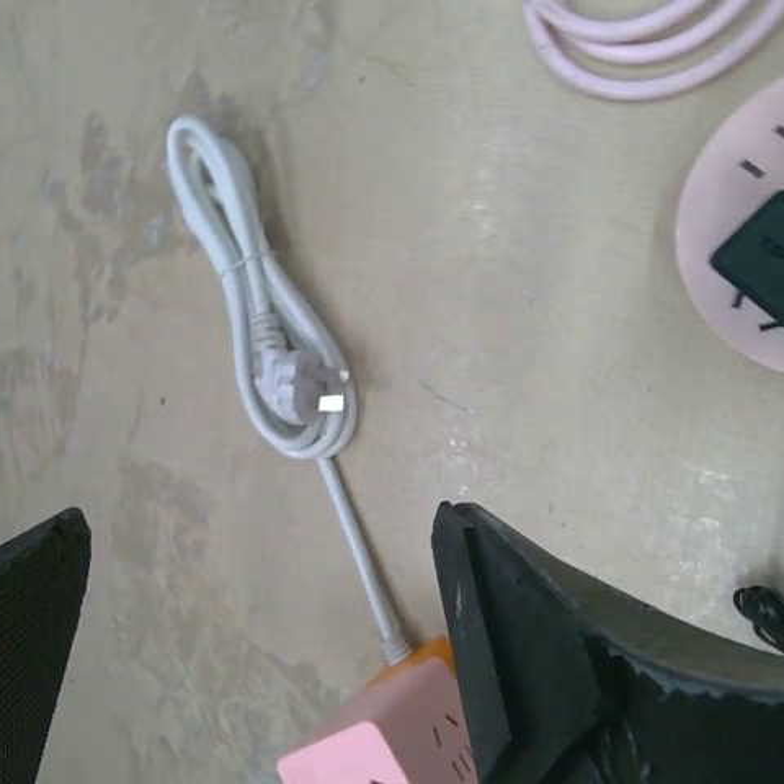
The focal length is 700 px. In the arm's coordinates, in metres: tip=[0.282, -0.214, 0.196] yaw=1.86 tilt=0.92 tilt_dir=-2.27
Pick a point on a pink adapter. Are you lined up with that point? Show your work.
Pink adapter: pixel (394, 735)
Going straight down, the gripper lands at: (543, 417)
Error right in the image ≈ -0.023 m
Error up in the image ≈ -0.109 m
Image right, in the arm's axes = (cos(yaw), sin(yaw)) = (cos(1.86), sin(1.86)) = (-0.285, 0.958)
Image up, in the arm's axes = (-sin(yaw), cos(yaw)) = (-0.958, -0.285)
Move = error right × image right + error up × image up = -0.023 × (-0.285, 0.958) + (-0.109) × (-0.958, -0.285) = (0.111, 0.009) m
Goal = tip + move = (0.282, -0.214) + (0.111, 0.009) = (0.393, -0.205) m
Distance to move = √(0.111² + 0.009²) = 0.111 m
Lined up (within 0.02 m)? 0.111 ≥ 0.02, so no
